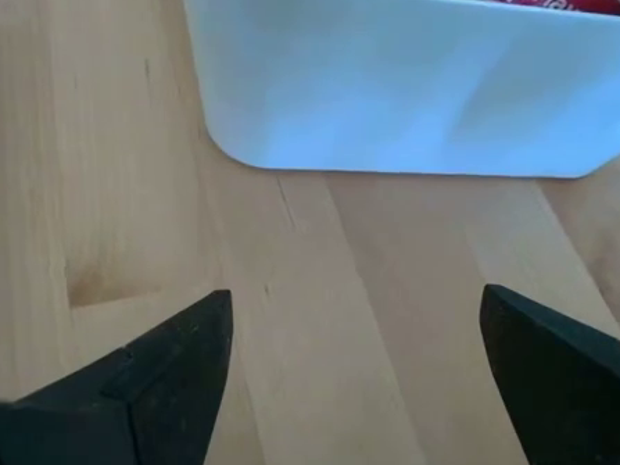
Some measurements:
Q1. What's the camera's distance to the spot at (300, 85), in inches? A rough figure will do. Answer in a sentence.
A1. Looking through the camera, the spot at (300, 85) is about 5 in away.

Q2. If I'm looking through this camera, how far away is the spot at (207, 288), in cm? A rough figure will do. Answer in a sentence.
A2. The spot at (207, 288) is at a depth of 15 cm.

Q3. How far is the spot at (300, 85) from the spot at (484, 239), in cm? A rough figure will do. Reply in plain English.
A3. Straight-line distance, the spot at (300, 85) to the spot at (484, 239): 10 cm.

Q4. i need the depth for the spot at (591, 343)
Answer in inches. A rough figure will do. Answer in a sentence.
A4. The spot at (591, 343) appears at a camera distance of 3 in.

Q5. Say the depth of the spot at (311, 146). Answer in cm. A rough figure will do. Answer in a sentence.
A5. In this image, the depth of the spot at (311, 146) is roughly 16 cm.

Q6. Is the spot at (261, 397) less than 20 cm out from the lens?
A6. yep

